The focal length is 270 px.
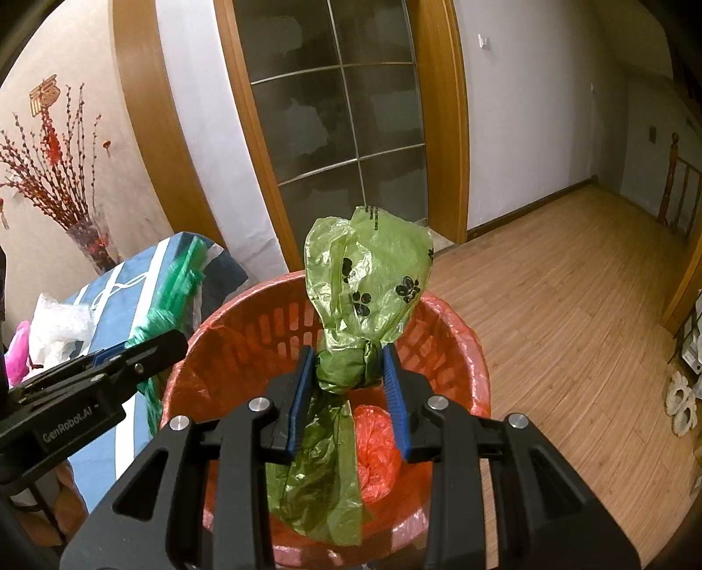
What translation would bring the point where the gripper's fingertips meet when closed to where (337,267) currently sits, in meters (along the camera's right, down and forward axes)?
(-0.008, -0.046, 0.019)

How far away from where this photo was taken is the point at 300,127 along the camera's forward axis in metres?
1.07

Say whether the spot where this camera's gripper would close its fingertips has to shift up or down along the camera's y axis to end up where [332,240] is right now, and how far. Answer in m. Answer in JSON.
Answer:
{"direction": "up", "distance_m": 0.063}

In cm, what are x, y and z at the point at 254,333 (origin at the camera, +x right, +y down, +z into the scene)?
(-11.0, 5.5, 29.3)

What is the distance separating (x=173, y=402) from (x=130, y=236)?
0.88m

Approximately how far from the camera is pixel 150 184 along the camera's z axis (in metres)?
0.68

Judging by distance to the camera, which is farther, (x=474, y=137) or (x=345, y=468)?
(x=474, y=137)

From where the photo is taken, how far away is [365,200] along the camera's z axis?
1.43 metres

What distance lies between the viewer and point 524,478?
0.142 feet

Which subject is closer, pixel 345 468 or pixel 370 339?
pixel 345 468

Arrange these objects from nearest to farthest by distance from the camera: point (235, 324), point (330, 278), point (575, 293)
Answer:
point (330, 278) → point (235, 324) → point (575, 293)

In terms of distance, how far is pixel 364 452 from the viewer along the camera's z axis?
1.065 feet

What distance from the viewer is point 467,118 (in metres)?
1.05

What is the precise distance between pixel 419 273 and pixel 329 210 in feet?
4.22

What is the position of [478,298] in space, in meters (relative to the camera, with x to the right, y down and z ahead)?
(0.614, 0.063, 1.195)

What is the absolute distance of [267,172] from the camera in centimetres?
85.2

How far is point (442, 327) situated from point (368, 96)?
1.31m

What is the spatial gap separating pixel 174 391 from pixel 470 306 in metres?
1.21

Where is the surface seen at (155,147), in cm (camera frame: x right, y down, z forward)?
(-63.0, -44.4, 61.8)

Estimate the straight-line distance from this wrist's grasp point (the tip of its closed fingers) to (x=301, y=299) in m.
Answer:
0.19

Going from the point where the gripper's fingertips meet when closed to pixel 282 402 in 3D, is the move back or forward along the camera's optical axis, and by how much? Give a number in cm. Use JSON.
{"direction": "back", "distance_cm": 5.0}

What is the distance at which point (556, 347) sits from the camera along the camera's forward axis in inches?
35.19

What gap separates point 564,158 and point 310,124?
215.4 centimetres

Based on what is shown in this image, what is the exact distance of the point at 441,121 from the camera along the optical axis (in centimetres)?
115.3

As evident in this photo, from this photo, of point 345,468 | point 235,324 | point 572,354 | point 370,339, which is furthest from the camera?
point 572,354

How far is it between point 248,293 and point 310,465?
223mm
